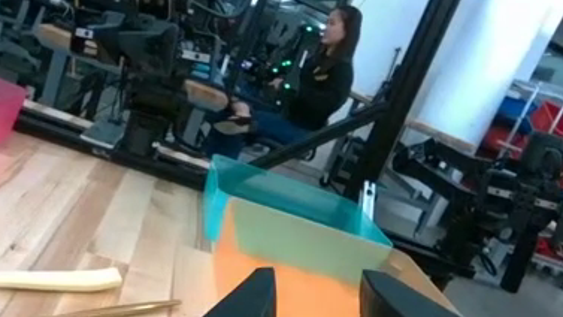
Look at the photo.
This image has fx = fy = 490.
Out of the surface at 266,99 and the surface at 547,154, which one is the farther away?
the surface at 266,99

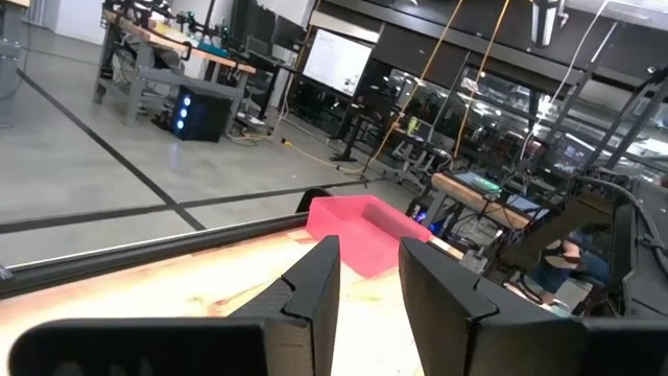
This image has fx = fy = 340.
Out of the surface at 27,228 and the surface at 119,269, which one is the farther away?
the surface at 27,228

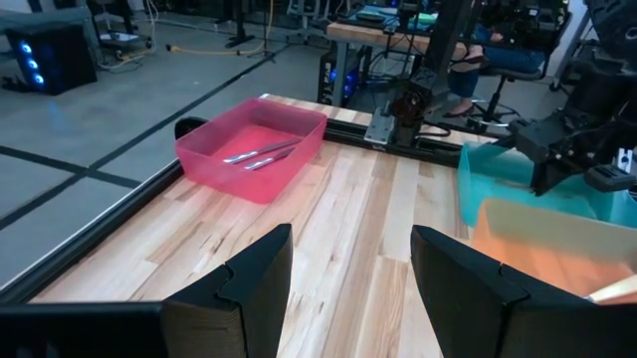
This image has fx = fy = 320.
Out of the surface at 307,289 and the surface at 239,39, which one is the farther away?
the surface at 239,39

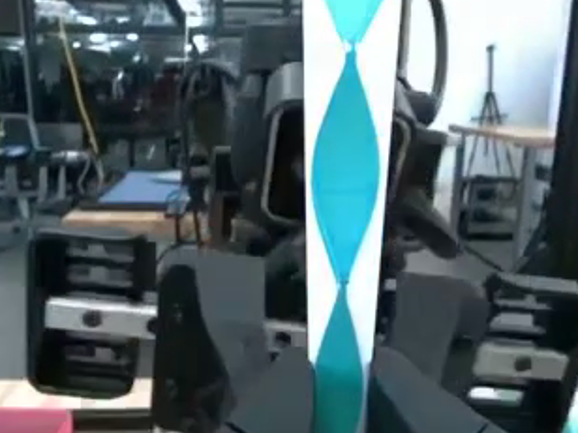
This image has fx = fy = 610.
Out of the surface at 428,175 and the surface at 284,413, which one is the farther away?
the surface at 428,175

